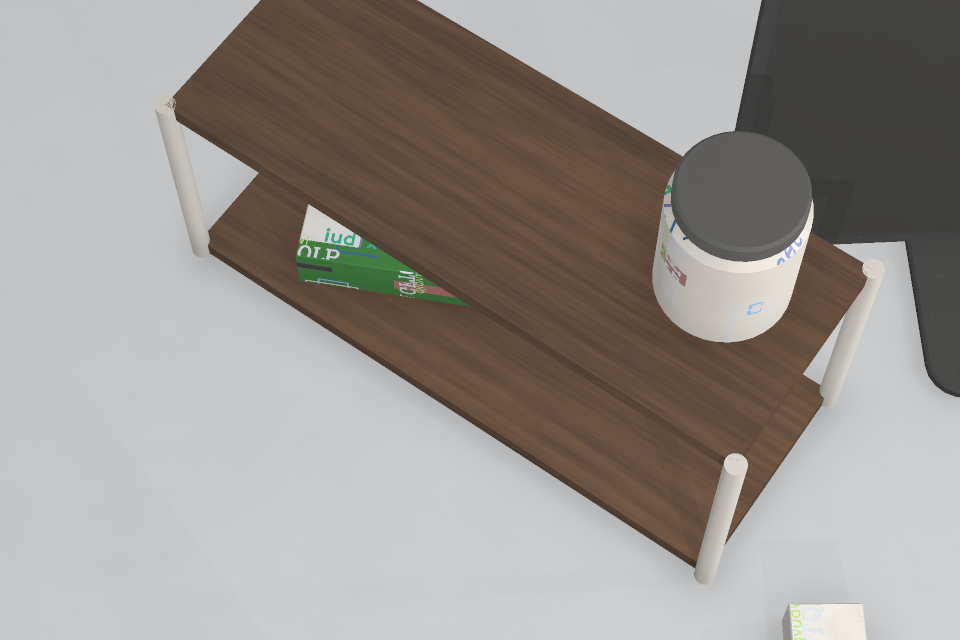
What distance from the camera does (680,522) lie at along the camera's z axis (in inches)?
53.70

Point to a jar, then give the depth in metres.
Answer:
[732,236], 1.127 metres

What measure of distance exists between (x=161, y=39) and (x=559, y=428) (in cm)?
43.7

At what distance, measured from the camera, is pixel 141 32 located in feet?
5.095

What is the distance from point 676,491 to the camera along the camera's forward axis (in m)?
1.374

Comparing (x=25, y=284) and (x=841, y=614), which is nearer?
(x=841, y=614)

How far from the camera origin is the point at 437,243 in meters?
1.255

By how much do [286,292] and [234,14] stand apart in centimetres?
24.8

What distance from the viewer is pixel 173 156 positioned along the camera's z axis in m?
1.344

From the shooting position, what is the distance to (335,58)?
4.316ft

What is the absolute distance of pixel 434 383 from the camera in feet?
4.624

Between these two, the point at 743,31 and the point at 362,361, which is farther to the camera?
the point at 743,31

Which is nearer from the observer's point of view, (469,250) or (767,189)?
(767,189)

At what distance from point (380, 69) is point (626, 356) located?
0.252m

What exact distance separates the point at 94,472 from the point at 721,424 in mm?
447

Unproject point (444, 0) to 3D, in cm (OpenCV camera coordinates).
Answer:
(-2.7, -24.2, 156.5)

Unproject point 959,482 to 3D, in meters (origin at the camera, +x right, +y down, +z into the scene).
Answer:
(0.323, 0.109, 1.390)

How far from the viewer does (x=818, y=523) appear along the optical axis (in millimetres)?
1377
